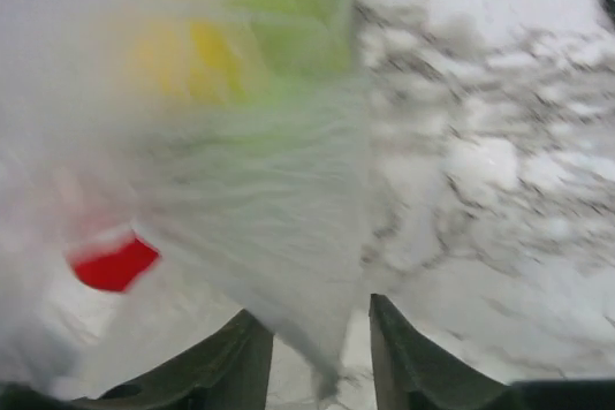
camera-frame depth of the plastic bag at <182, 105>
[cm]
30.2 cm

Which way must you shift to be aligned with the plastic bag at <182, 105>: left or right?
left

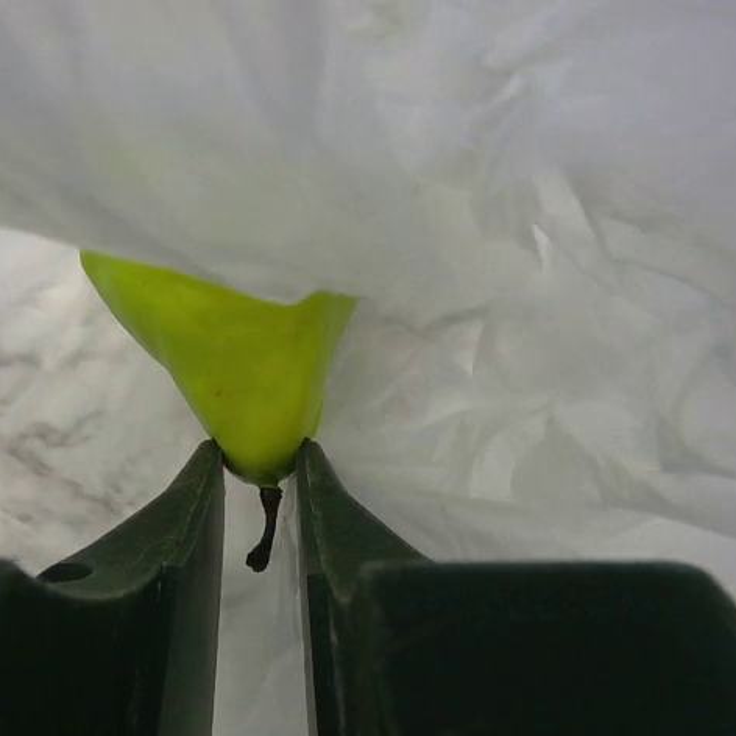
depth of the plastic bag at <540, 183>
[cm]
19.7 cm

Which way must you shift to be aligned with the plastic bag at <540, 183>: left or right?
right

